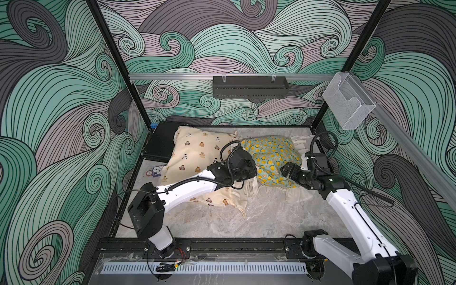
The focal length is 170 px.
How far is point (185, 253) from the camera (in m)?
0.732
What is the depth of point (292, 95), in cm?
108.6
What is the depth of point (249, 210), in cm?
86.2
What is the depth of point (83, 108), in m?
0.693
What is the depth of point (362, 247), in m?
0.423
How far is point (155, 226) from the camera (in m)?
0.446
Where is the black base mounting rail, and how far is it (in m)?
(203, 248), 0.762 m
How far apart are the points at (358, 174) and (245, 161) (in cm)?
67.4
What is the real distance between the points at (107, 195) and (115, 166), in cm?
14.9
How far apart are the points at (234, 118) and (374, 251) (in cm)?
96.7
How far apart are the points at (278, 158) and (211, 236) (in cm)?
49.9
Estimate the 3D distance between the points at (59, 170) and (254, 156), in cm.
81.3
